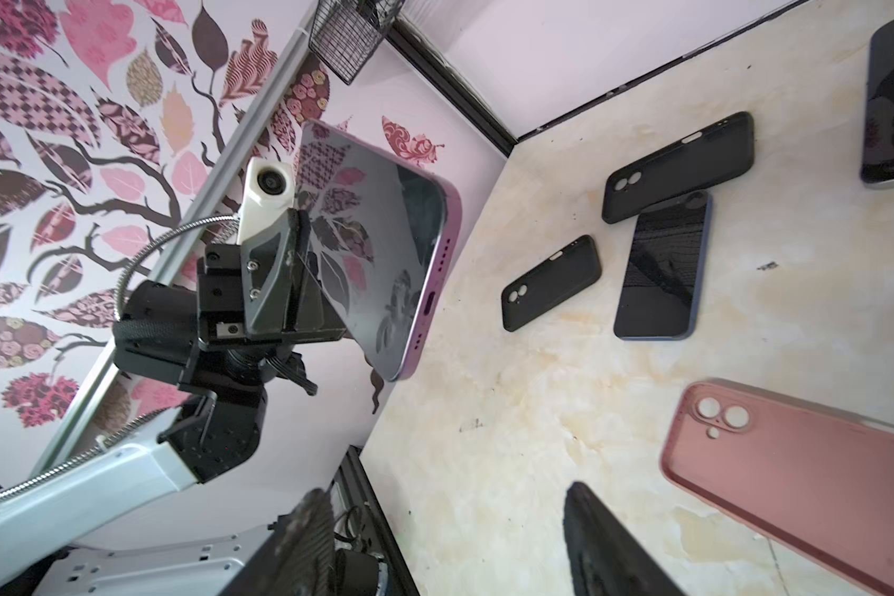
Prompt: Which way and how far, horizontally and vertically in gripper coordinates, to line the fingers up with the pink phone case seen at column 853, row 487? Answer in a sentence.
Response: The in-plane displacement from the gripper axis to the pink phone case seen at column 853, row 487 amounts to 22.3 cm right and 8.4 cm down.

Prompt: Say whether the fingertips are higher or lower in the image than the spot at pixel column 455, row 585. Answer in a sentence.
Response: In the image, the fingertips appear higher than the spot at pixel column 455, row 585.

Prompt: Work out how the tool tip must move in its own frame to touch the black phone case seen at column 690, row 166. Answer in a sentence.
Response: The hand-frame displacement from the fingertips to the black phone case seen at column 690, row 166 is 26.3 cm right, 3.8 cm up and 32.9 cm forward.

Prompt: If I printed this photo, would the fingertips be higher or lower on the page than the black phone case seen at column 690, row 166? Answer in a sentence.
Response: In the photo, the fingertips appear lower than the black phone case seen at column 690, row 166.

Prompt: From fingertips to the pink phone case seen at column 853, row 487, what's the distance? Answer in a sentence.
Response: The straight-line distance between the gripper tips and the pink phone case seen at column 853, row 487 is 24.7 cm.

